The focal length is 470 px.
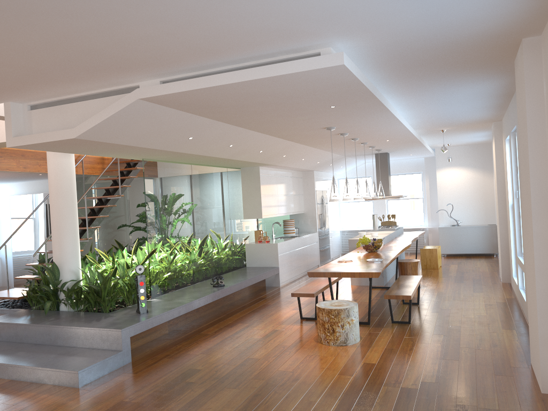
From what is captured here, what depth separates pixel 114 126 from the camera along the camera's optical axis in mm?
4417

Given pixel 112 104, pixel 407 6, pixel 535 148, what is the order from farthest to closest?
pixel 112 104, pixel 535 148, pixel 407 6

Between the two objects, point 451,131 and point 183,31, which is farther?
point 451,131

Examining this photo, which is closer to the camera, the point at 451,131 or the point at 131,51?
the point at 131,51

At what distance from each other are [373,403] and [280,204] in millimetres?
6412

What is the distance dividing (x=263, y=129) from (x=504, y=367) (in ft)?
12.4

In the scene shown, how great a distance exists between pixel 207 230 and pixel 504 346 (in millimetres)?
4706

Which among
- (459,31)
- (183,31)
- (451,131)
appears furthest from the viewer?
(451,131)

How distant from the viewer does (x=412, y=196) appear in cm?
1294

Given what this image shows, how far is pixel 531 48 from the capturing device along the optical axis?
3.59 m

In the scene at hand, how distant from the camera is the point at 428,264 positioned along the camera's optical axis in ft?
32.4

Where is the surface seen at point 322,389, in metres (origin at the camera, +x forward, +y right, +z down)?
(3.93, 0.41, 1.53)

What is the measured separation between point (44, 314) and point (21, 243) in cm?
552

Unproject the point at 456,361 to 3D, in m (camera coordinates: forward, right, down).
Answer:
(4.41, 1.70, 1.45)

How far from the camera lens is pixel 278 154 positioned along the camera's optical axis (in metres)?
8.07

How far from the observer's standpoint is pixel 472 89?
5.32 meters

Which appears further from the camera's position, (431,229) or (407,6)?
(431,229)

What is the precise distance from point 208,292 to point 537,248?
4.26 m

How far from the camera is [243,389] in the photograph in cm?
404

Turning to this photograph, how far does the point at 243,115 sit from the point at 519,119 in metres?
2.65

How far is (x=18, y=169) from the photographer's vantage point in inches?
286

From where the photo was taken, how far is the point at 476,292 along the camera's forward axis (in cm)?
731

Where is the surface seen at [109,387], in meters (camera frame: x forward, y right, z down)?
(4.27, -1.48, 1.63)
